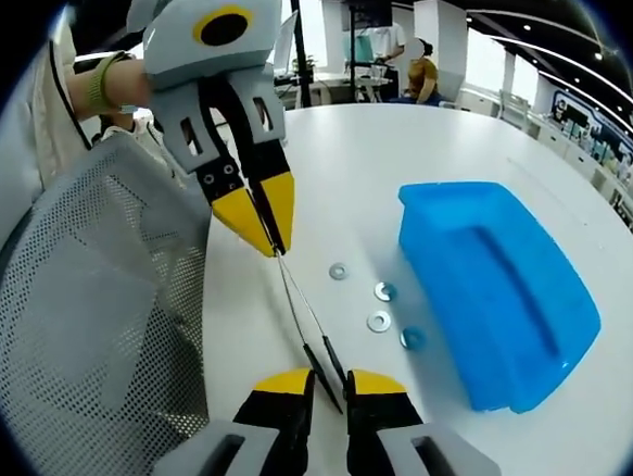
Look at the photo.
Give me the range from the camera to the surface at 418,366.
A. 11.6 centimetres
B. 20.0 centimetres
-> A
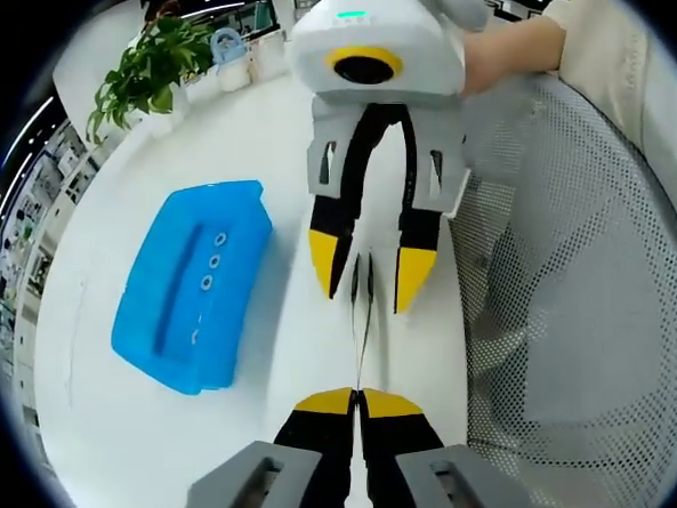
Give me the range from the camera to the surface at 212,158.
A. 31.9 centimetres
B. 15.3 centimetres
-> A
